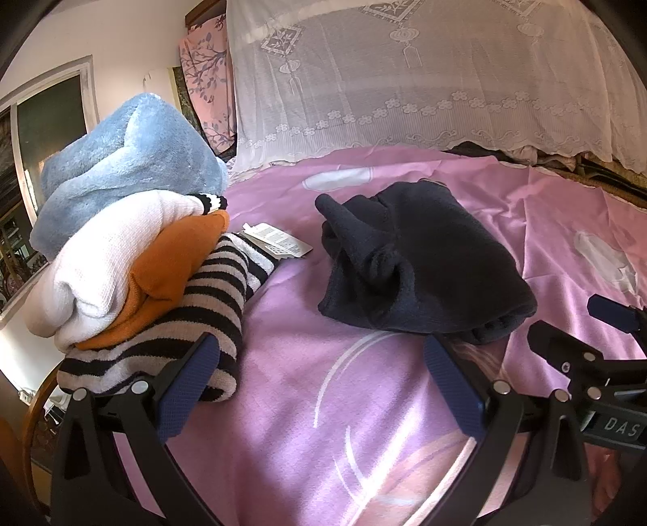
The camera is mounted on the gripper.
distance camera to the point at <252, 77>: 78 centimetres
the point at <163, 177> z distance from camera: 17 centimetres
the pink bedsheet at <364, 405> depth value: 14 centimetres
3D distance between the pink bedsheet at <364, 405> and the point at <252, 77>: 112 centimetres
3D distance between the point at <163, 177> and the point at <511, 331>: 31 centimetres
